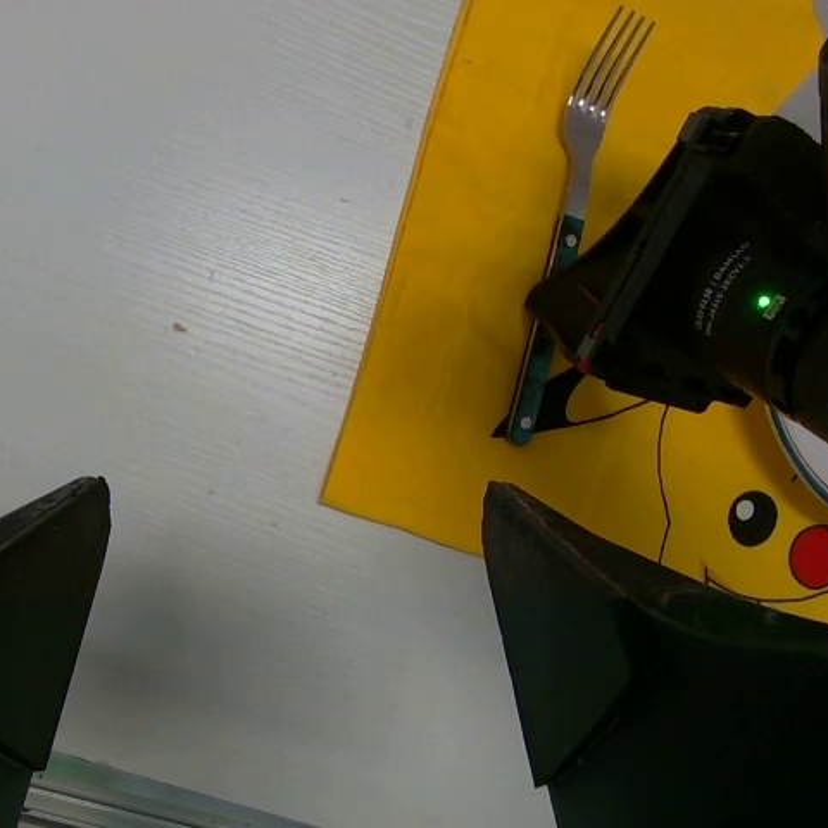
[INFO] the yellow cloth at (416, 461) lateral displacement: Right 54 millimetres
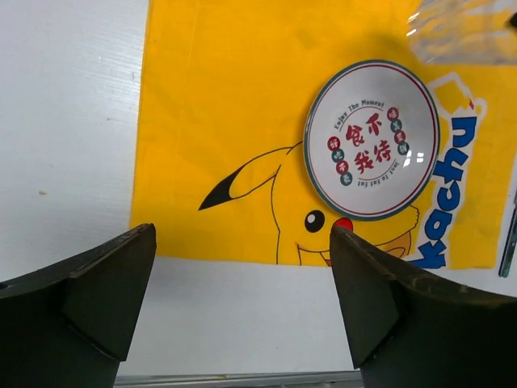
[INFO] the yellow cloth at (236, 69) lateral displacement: Left 15 millimetres
